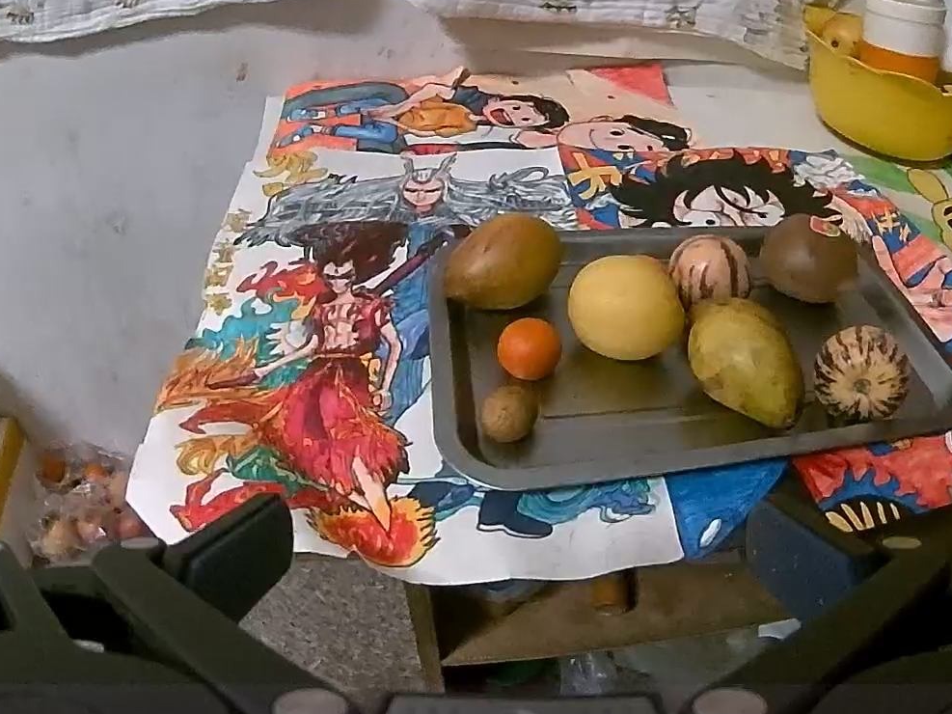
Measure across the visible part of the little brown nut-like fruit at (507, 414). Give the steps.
Actual size ≈ 3.0 cm
Opposite edges: (502, 444), (515, 381)
Size in pixels = √((515 − 502)² + (444 − 381)²) = 64 px
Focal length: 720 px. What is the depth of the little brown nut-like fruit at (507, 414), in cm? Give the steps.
Distance from the camera = focal length × actual size ÷ size in pixels = 720 × 3.0 ÷ 64 = 33.8 cm
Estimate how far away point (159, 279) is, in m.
0.796
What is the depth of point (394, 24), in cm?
64.0
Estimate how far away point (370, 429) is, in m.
0.356
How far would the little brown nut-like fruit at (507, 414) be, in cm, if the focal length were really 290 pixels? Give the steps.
Distance from the camera = focal length × actual size ÷ size in pixels = 290 × 3.0 ÷ 64 = 13.6 cm
